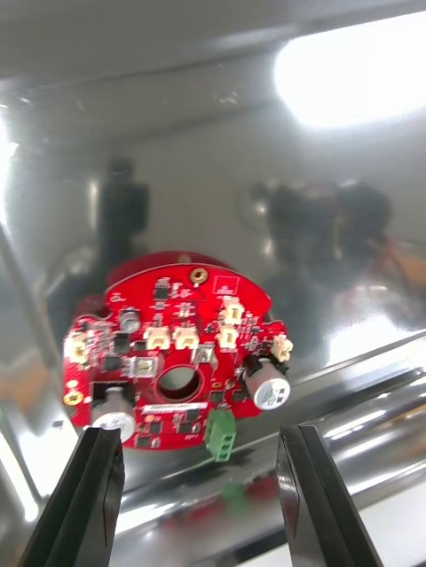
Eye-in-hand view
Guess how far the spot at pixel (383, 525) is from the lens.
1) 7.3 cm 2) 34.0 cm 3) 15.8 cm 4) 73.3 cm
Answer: 3
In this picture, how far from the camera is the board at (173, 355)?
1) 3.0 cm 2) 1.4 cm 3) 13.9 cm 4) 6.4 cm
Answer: 3
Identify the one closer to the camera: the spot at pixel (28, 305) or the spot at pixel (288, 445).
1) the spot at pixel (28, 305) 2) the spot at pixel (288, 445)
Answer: 2
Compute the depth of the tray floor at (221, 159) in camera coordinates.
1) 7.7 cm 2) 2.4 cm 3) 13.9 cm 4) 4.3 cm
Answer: 3
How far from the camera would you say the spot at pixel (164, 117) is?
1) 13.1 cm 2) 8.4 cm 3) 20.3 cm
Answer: 1
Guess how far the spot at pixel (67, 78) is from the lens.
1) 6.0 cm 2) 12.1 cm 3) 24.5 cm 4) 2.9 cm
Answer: 2
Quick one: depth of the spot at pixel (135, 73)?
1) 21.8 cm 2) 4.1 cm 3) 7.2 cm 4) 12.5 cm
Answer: 4
